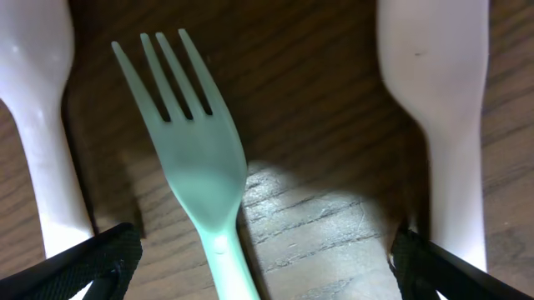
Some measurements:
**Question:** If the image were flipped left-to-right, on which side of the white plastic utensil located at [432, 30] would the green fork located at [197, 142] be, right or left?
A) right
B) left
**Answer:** A

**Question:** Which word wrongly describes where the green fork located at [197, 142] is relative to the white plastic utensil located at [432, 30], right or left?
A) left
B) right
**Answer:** B

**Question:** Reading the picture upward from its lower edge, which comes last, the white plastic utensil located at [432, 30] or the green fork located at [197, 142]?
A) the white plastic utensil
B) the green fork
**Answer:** A

